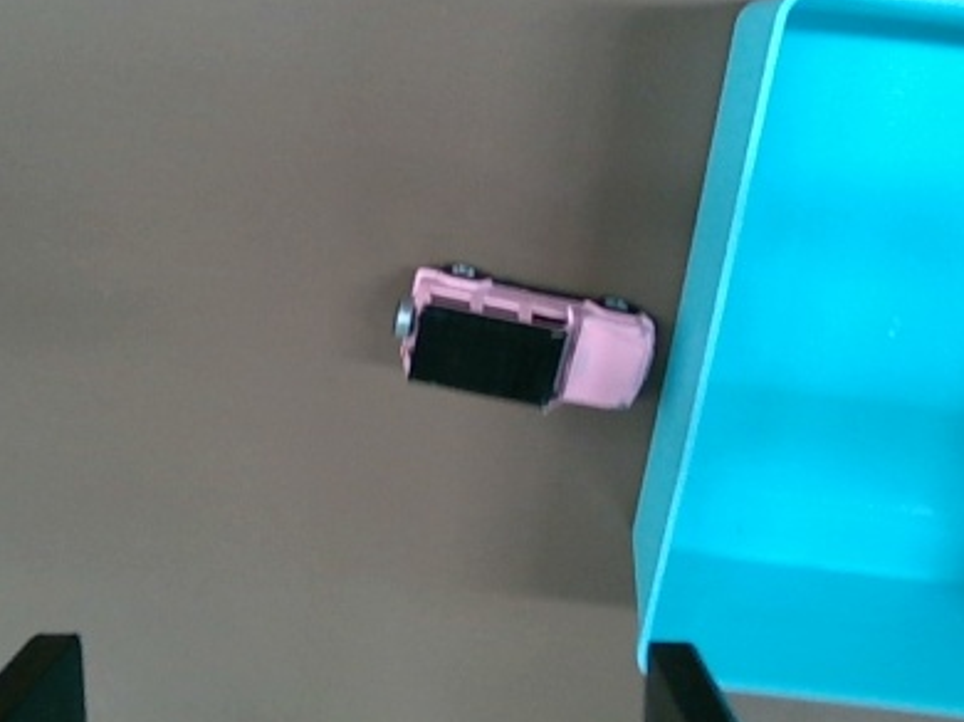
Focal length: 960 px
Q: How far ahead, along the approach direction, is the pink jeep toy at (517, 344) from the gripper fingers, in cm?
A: 24.4
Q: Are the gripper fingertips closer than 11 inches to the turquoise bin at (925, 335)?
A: No.
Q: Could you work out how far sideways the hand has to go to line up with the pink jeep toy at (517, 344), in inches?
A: 1.9 right
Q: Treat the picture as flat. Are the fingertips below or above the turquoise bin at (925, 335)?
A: Below.
